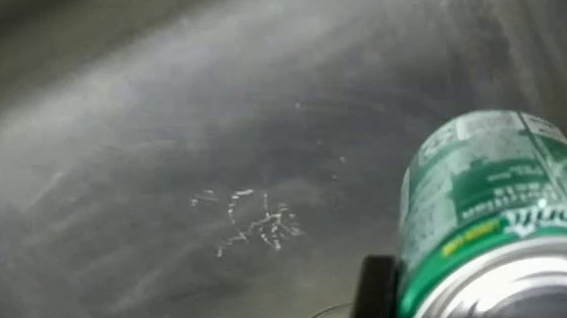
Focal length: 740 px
Looking at the spot at (441,153) and the spot at (562,269), the one further back is the spot at (441,153).
Relative to the camera, the spot at (528,140) sits at a depth of 17.1 centimeters.
The distance from the camera to the spot at (559,23) is 24.7 centimeters.
In this image, the depth of the spot at (553,72) is roughly 25.6 centimeters.
In the real scene, the spot at (562,269) and the spot at (434,292) are separated by 2.3 centimeters, point to point.
